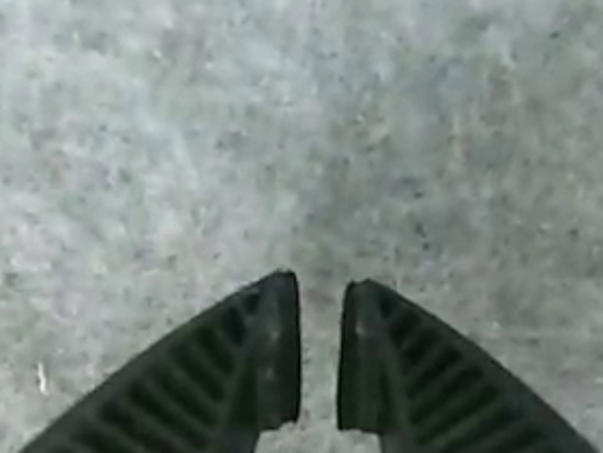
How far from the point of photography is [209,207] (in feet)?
0.430

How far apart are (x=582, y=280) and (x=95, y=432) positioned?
6.9cm

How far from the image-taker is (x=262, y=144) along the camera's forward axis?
12.8 centimetres

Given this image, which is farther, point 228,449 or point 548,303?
point 548,303

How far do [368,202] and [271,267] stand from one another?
16mm

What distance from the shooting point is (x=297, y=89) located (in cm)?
12.6

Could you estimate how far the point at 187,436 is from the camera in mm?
101

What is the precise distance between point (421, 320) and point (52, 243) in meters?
0.051

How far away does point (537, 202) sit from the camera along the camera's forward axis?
0.425ft

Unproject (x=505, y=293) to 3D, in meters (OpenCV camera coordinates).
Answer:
(0.028, 0.009, 0.134)

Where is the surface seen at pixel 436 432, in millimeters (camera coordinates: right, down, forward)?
(14, 21, 100)

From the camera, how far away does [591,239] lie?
13.1 cm

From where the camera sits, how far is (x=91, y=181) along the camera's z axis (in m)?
0.131

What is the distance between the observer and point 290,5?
12.2 cm

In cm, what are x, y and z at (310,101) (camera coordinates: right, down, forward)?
(0.1, -1.6, 12.6)

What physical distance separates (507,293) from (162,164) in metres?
0.050

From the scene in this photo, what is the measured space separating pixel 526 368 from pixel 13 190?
0.074 meters

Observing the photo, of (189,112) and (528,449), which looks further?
(189,112)

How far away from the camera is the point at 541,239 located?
0.131 meters
